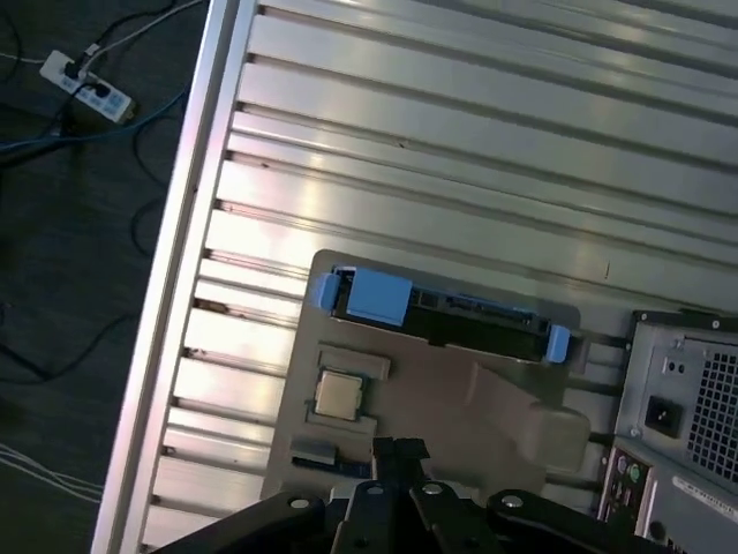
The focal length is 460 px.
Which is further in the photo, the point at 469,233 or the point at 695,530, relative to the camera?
the point at 469,233

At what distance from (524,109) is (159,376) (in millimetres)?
361

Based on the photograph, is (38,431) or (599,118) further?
(38,431)

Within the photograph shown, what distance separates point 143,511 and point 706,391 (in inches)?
16.51

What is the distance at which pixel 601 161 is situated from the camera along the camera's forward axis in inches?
14.52

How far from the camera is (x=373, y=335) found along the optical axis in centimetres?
35.4

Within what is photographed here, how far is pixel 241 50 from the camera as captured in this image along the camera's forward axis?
36.0cm

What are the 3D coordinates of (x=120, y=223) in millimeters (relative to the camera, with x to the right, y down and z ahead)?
(-637, -156, 1172)

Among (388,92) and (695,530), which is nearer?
(695,530)

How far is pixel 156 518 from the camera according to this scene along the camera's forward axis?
0.359 meters

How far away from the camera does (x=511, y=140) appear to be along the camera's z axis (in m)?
0.367

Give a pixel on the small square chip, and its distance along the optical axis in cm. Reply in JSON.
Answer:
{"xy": [338, 396], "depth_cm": 34.2}

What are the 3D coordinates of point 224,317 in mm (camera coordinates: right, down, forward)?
(-113, 27, 361)

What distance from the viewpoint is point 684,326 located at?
0.310 m

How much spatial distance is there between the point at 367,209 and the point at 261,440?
0.202m

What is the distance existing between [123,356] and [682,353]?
3.981 ft

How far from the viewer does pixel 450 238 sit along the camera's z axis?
36.6cm

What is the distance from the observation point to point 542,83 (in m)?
0.368
